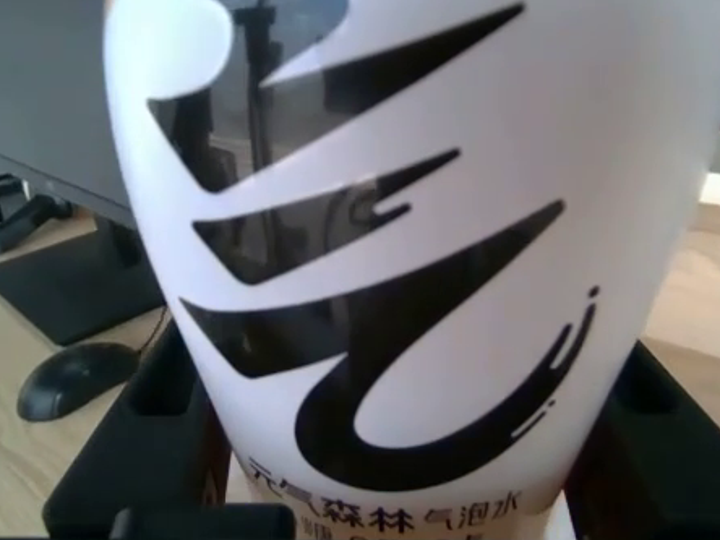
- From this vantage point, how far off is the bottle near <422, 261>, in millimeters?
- 54 millimeters.
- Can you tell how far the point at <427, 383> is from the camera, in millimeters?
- 62 millimeters.
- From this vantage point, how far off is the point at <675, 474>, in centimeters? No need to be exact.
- 7 centimeters.
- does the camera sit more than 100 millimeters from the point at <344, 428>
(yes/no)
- No.
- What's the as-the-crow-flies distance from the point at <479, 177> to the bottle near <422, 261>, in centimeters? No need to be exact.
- 1 centimeter.
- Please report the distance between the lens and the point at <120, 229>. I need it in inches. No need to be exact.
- 22 inches.
